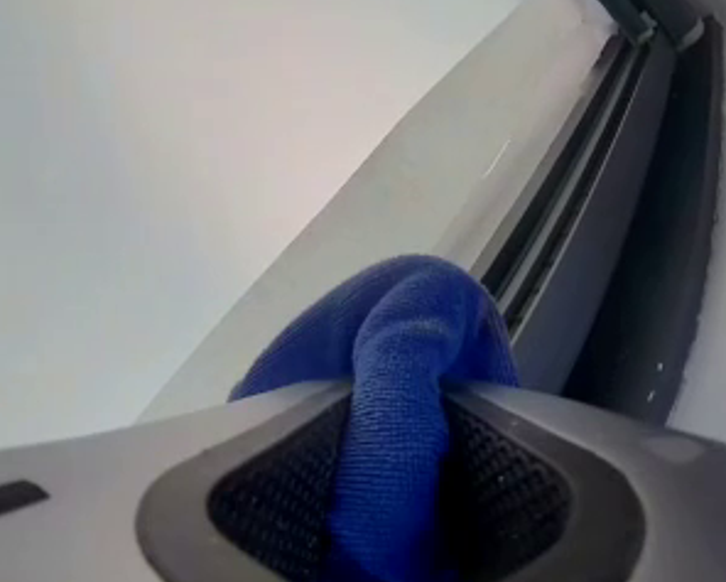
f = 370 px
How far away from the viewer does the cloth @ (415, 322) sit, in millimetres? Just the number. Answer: 105
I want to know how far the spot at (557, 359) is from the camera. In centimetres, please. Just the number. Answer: 13.0
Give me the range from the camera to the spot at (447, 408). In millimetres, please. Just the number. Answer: 98
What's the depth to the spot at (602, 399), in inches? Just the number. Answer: 4.9
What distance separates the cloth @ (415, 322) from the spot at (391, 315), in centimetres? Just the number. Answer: 0.7
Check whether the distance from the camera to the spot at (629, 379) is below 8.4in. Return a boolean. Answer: true
